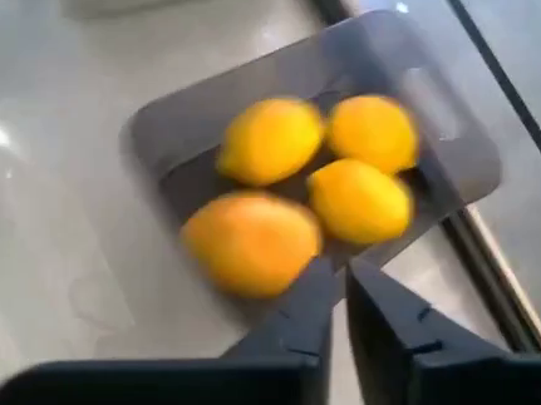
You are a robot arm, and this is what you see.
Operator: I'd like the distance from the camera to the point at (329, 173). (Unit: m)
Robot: 0.252 m
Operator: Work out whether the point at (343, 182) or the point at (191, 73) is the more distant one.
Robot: the point at (191, 73)
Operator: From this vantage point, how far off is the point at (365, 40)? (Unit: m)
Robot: 0.272 m
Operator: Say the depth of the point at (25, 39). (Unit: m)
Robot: 0.278 m
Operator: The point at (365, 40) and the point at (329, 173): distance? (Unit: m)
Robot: 0.099 m
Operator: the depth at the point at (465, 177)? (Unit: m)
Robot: 0.256 m
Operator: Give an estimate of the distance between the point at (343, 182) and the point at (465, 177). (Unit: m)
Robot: 0.083 m
